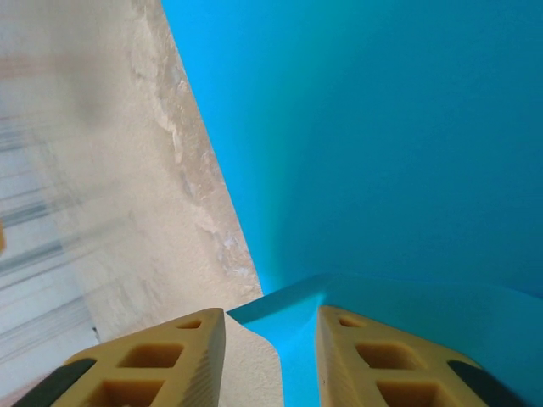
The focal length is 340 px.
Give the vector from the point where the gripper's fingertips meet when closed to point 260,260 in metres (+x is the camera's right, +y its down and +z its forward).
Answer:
(-0.004, -0.015, 0.014)

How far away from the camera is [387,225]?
0.068 metres

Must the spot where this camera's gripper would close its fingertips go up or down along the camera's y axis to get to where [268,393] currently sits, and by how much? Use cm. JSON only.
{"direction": "down", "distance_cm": 4.7}

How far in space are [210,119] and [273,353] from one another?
86 millimetres

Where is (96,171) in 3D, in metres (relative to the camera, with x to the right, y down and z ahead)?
(-0.114, -0.020, 0.219)

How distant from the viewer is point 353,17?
2.28 inches

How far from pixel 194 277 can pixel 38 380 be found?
0.641 meters

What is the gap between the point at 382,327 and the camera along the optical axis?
78mm

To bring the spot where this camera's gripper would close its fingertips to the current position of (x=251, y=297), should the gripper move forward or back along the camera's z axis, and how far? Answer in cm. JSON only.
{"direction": "forward", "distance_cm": 2.7}

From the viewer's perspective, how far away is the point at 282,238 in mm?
95

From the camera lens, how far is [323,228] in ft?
0.267

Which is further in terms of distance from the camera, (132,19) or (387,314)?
(132,19)

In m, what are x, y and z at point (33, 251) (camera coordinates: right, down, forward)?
(-0.387, 0.082, 0.544)

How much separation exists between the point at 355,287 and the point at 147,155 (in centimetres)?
10.8

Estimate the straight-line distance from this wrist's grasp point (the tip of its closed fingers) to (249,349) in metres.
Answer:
0.053

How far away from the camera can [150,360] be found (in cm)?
7.4

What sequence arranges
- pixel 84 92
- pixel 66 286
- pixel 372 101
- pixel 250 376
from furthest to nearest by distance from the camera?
pixel 66 286, pixel 84 92, pixel 250 376, pixel 372 101

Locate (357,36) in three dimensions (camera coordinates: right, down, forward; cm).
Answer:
(1.5, -2.9, 5.8)

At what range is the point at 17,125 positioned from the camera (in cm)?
43.4

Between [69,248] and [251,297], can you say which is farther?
[69,248]

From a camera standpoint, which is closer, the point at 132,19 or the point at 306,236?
the point at 306,236

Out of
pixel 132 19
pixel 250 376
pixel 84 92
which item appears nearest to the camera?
pixel 132 19

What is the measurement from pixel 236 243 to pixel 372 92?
0.234 ft

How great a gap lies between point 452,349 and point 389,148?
0.043 m

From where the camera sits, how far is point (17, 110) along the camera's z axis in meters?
0.391

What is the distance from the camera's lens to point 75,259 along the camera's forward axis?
469 millimetres
